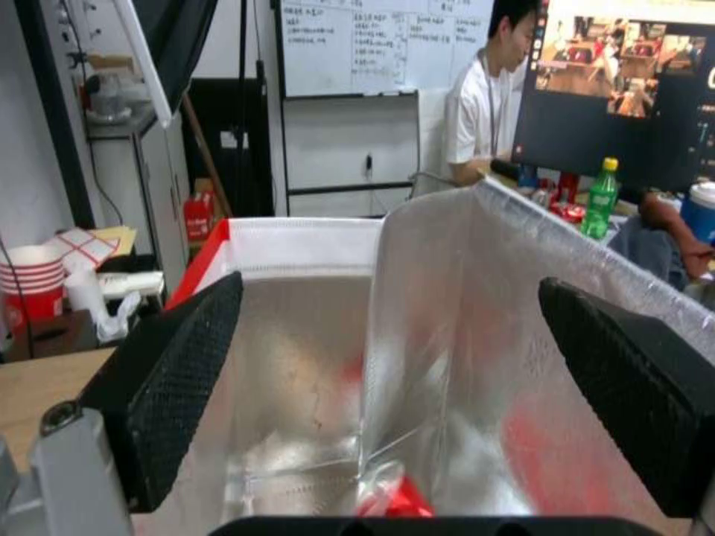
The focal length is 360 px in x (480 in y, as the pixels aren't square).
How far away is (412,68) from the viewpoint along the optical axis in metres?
2.120

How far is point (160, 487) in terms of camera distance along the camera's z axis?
0.077 m

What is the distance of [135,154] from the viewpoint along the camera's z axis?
58.15 inches

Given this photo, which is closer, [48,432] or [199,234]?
[48,432]

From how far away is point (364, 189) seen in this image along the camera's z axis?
2502mm

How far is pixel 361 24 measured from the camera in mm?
1998

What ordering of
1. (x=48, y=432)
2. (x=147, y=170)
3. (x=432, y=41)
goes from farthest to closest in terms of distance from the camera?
(x=432, y=41), (x=147, y=170), (x=48, y=432)

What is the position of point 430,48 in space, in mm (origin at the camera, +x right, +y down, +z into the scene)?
(418, -971, 2094)

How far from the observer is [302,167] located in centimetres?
238.8

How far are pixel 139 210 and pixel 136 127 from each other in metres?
0.260

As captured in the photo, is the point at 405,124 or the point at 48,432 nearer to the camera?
the point at 48,432

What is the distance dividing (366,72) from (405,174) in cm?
62.4

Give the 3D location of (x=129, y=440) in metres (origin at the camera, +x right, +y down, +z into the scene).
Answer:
(-0.043, 0.024, 0.068)

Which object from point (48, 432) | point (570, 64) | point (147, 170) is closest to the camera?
point (48, 432)

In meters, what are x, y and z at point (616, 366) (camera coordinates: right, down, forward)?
(0.062, 0.018, 0.086)

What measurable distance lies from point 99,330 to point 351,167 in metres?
1.783

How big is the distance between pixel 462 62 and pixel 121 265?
1963 mm

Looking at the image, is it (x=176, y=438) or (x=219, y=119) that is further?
(x=219, y=119)

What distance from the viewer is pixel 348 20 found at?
1.984 metres

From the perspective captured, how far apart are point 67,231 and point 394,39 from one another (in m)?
1.717

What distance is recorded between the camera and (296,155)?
2.356 metres

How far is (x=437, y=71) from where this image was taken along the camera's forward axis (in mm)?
2144
